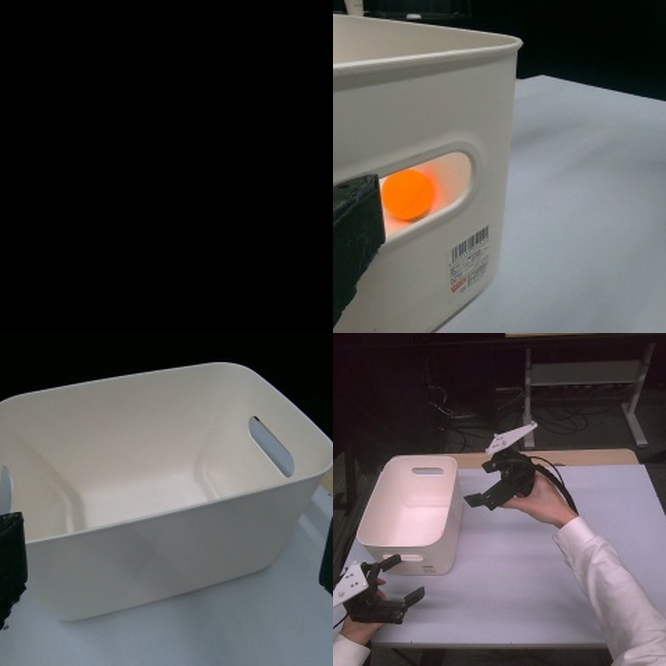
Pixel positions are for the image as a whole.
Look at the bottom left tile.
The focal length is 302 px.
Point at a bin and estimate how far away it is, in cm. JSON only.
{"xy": [154, 535], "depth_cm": 20.0}
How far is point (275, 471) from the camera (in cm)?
30.1
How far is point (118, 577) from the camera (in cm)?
23.3
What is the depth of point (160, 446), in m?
0.376
